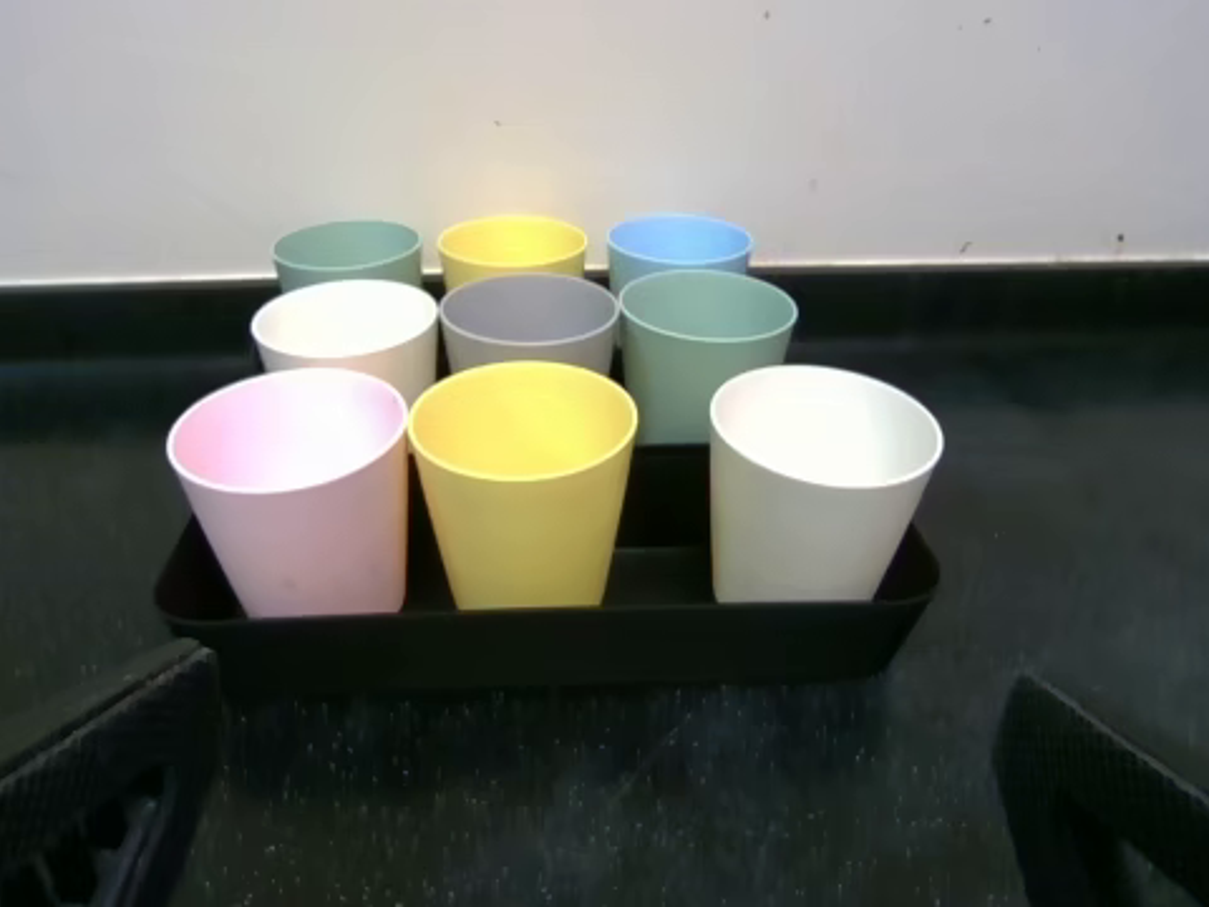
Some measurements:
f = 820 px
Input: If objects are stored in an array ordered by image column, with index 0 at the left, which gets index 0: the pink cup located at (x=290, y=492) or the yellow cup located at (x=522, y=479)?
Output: The pink cup.
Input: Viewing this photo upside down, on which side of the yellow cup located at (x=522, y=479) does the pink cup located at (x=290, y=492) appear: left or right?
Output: Right.
